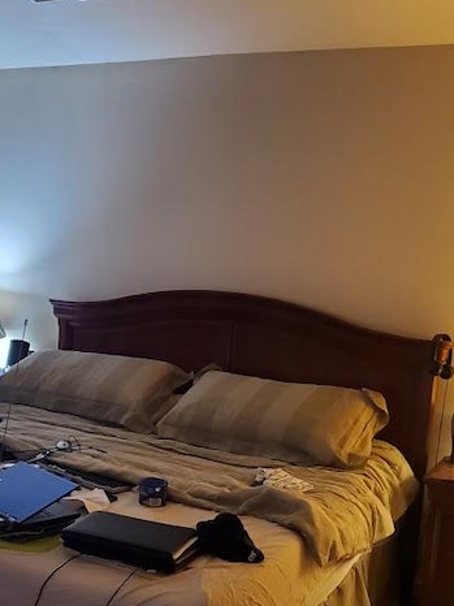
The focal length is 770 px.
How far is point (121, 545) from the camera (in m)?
1.934
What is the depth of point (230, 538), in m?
1.991
